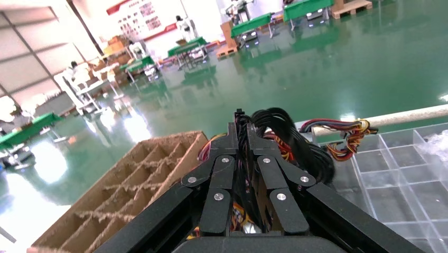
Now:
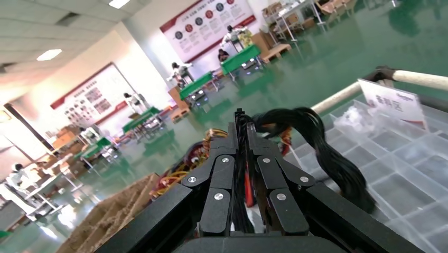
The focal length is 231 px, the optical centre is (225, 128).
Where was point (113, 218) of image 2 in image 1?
[156, 163]
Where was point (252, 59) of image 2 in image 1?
[320, 10]
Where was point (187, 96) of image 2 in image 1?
[238, 35]
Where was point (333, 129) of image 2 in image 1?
[408, 146]
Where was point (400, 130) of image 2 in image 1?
out of view
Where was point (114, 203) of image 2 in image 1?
[157, 146]
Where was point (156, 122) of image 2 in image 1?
[201, 53]
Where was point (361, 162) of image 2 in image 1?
[433, 205]
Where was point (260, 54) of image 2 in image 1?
[332, 5]
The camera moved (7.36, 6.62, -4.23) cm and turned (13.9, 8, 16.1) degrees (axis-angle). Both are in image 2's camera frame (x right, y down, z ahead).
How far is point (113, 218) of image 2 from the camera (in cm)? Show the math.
In image 1: (156, 163)
Lens distortion: small
With the camera's turn undone = (156, 163) rotated by (-13.9, -8, -16.1) degrees = (135, 253)
Parallax in y = 253 - 218 = 35 px
Pixels from centre = 253 - 128 = 125 px
Depth = (focal length * move down - pixels from centre * move ahead) / parallax = (231 * 6.62 - 125 * (-4.23)) / 35 = (1529.22 - (-528.75)) / 35 = 2057.97 / 35 = 58.8 cm
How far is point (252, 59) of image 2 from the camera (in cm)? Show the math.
In image 1: (320, 10)
Lens distortion: small
With the camera's turn undone = (320, 10) rotated by (-13.9, -8, -16.1) degrees = (253, 62)
Parallax in y = 62 - 59 = 3 px, too small to triangulate
Depth by eye: about 762.8 cm
